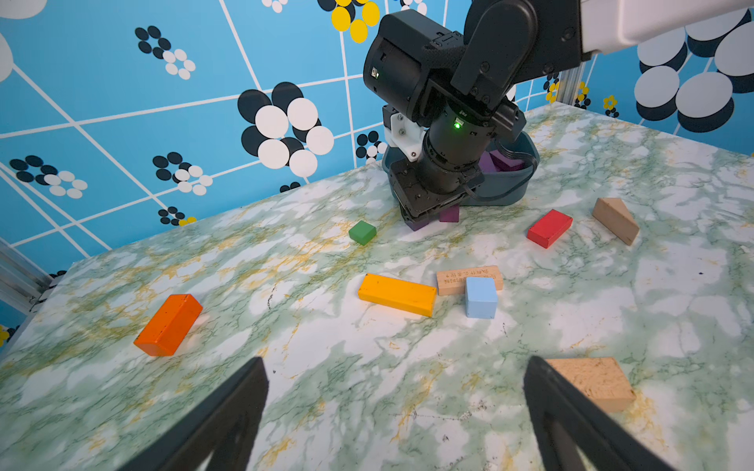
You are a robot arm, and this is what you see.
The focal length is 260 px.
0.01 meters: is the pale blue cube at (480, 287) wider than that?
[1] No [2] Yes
2
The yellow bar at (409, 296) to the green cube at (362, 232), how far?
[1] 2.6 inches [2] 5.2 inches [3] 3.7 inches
2
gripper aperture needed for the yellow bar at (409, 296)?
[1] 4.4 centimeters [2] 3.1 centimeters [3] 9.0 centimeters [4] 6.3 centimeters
2
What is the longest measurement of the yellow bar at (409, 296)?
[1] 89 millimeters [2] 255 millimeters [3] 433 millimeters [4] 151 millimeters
1
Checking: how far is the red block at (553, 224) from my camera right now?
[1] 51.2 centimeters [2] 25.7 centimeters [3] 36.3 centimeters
3
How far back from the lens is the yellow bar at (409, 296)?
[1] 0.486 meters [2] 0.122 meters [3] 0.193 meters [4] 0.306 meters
4
